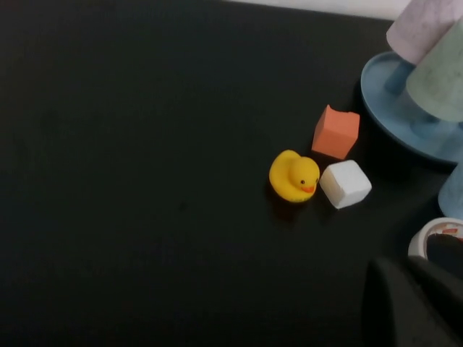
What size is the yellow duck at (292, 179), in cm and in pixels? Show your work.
Real span ≈ 4.1 cm
Edges: (284, 199), (302, 157)
Span in the image = √((302 − 284)² + (199 − 157)²) = 46 px
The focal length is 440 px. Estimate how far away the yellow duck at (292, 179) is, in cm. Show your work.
Depth = focal length × real span / span in the image = 440 × 4.1 / 46 = 39.2 cm
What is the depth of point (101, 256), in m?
0.333
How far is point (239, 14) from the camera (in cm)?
58.8
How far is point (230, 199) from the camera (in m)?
0.389
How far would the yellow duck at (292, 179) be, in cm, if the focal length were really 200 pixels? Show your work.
Depth = focal length × real span / span in the image = 200 × 4.1 / 46 = 17.8 cm
